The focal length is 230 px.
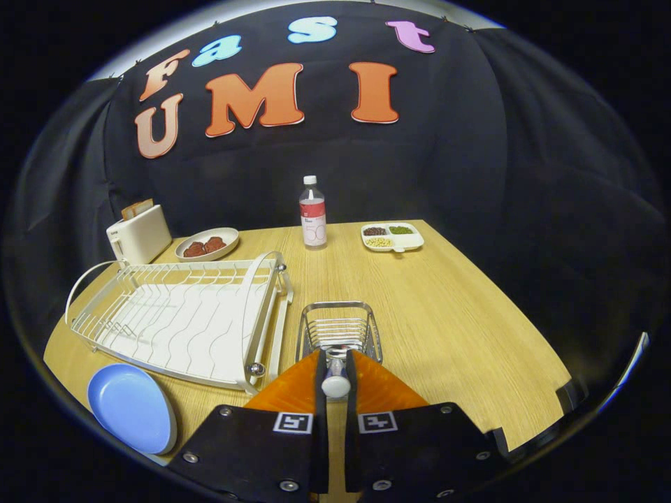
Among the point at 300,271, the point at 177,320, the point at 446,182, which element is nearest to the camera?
the point at 177,320

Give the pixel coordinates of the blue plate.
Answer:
[132,408]

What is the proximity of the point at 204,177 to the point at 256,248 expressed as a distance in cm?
40.4

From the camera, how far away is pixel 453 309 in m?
0.31

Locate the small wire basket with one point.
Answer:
(338, 323)

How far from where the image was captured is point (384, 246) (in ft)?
1.67

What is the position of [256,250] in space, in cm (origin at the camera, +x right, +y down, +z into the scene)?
(-20.1, -0.4, 55.8)

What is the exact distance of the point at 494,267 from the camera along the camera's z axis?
2.607 feet

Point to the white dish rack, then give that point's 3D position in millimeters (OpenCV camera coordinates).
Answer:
(181,318), at (-262, 127, 309)

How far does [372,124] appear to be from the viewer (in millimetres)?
609

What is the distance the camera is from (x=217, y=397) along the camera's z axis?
7.01 inches

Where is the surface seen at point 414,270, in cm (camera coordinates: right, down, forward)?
(15.4, 4.2, 42.5)

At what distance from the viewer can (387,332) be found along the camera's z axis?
0.938 ft

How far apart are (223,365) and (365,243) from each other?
407 millimetres

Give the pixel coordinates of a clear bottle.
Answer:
(313, 212)

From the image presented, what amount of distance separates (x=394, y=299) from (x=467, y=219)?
2.038ft

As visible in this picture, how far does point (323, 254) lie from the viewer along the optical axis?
20.35 inches

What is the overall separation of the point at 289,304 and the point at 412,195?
23.50 inches

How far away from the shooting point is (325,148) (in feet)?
2.13

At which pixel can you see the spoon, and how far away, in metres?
[335,383], 0.091 metres

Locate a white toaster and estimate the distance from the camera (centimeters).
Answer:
(138,234), 45.0 centimeters

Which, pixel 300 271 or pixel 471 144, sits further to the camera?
pixel 471 144

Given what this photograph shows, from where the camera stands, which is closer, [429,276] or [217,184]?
[429,276]
